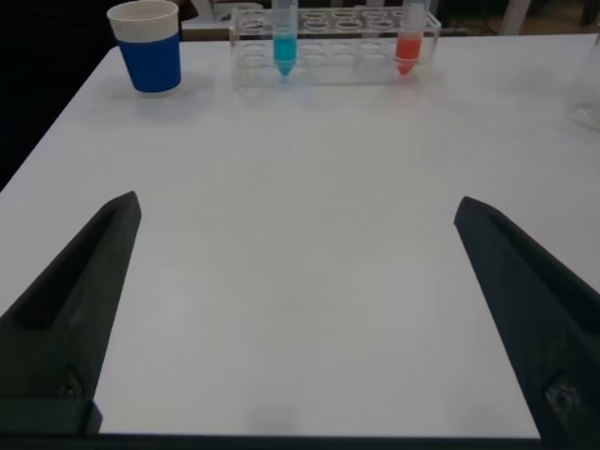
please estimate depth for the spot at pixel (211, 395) 0.222 m.
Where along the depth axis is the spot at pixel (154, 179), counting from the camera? 0.359 m.
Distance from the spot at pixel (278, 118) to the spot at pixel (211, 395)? 0.307 m.
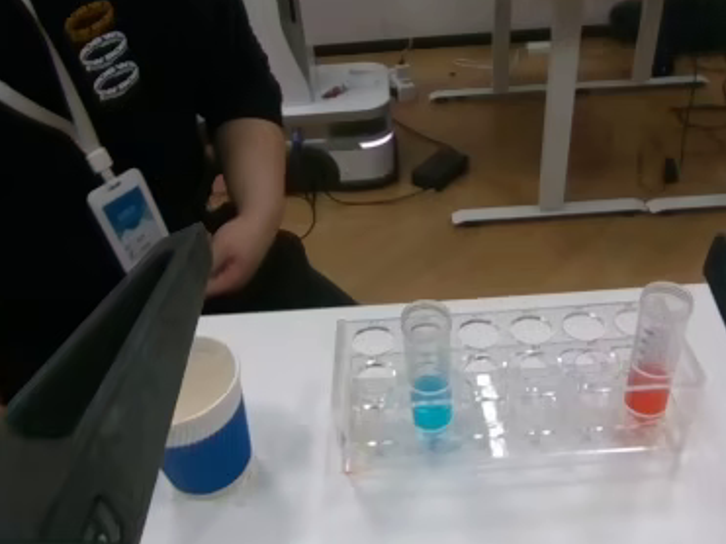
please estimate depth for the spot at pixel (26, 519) 0.074 m.
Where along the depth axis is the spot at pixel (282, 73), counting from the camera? 1.976 m.
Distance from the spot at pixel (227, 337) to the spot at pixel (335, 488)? 0.187 m.
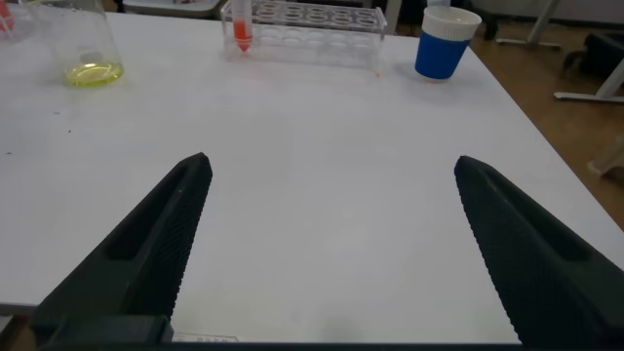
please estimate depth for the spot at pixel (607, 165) 1.438 m.
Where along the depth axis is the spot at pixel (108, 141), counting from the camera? 0.338 m.
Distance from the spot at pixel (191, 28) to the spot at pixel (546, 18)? 3.046 m.
